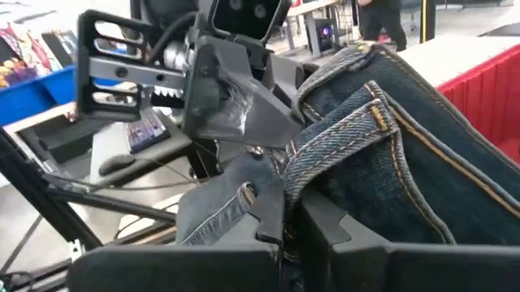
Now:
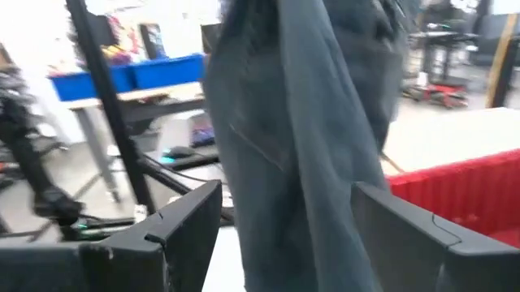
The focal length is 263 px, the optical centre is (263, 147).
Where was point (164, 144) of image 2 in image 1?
[97, 159]
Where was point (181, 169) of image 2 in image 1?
[124, 182]
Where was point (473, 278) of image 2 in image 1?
on the gripper
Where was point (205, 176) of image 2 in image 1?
[156, 182]
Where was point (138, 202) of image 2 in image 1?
[67, 239]
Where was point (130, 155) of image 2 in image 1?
[31, 183]
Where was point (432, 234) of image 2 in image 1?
on the gripper
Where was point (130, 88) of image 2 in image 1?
[46, 106]
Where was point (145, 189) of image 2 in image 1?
[71, 221]
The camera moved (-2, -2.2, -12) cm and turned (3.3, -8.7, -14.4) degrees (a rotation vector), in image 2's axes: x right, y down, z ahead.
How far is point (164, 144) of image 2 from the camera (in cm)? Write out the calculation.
In image 1: (97, 159)
Lens distortion: small
Without the rotation = (97, 159) rotated by (-3.3, 8.7, 14.4) degrees = (148, 139)
Shift in x = 148 − 164 = -16 px
Pixels from centre = 148 − 263 = -115 px
Depth = (focal length × move right − pixels from centre × move ahead) ÷ shift = (263 × (-2) − (-115) × (-12)) ÷ (-16) = (-526 − 1380) ÷ (-16) = -1906 ÷ (-16) = 119.1 cm
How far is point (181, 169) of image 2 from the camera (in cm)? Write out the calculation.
In image 1: (124, 182)
Lens distortion: small
Without the rotation = (124, 182) rotated by (-3.3, 8.7, 14.4) degrees = (165, 166)
Shift in x = 165 − 181 = -16 px
Pixels from centre = 165 − 263 = -98 px
Depth = (focal length × move right − pixels from centre × move ahead) ÷ shift = (263 × (-2) − (-98) × (-12)) ÷ (-16) = (-526 − 1176) ÷ (-16) = -1702 ÷ (-16) = 106.4 cm
